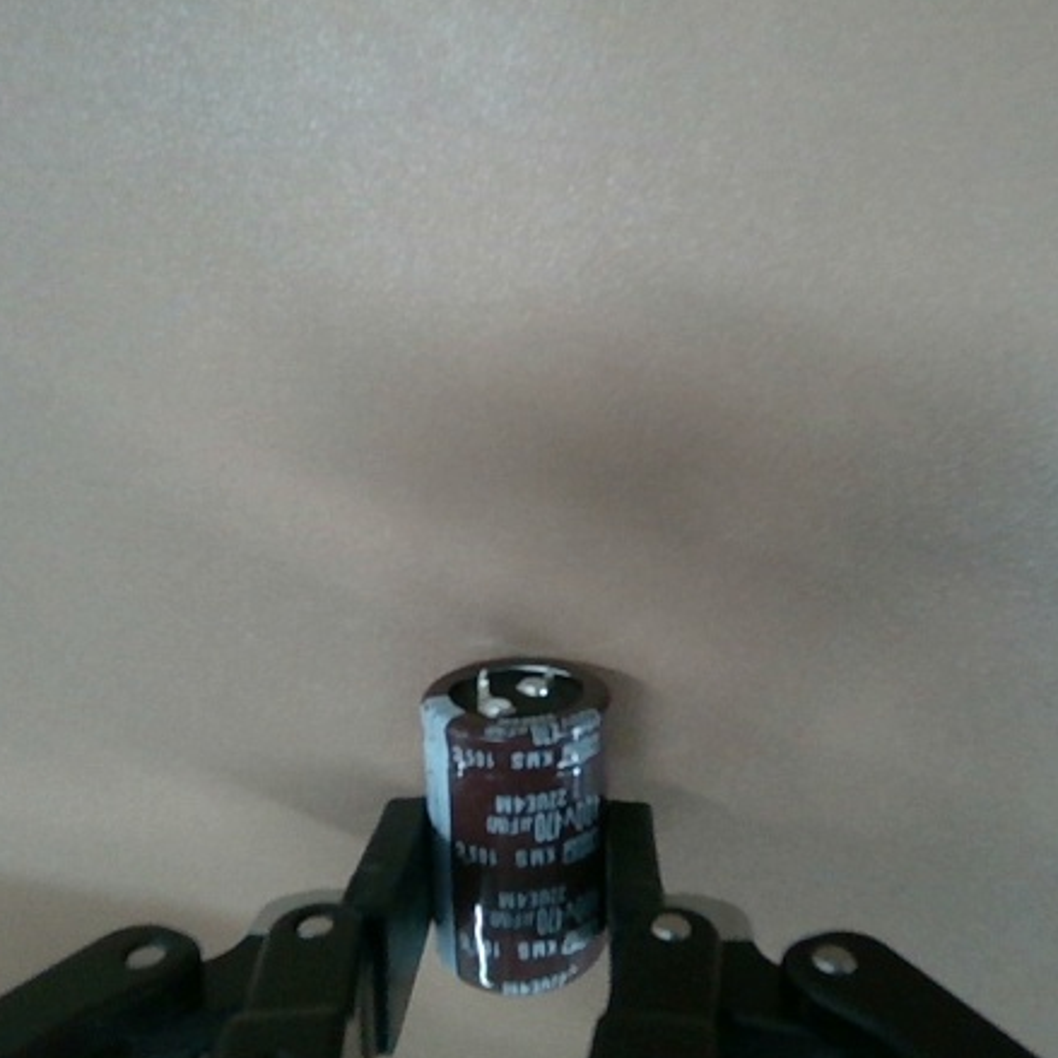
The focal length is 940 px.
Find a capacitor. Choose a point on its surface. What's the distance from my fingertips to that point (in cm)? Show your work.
Where the fingertips would meet: pixel (515, 888), depth ≈ 16.4 cm
Capacitor: pixel (509, 724), depth ≈ 13.9 cm
Ahead = object depth − fingertip depth = 13.9 − 16.4 = -2.5 cm
Right of the fingertips ≈ 0.1 cm
Down from the fingertips ≈ -3.4 cm
Distance = √(ahead² + right² + down²) = √((-2.5)² + 0.1² + (-3.4)²) = 4.2 cm
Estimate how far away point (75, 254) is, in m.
0.153
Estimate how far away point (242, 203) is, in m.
0.149
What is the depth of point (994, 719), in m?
0.161
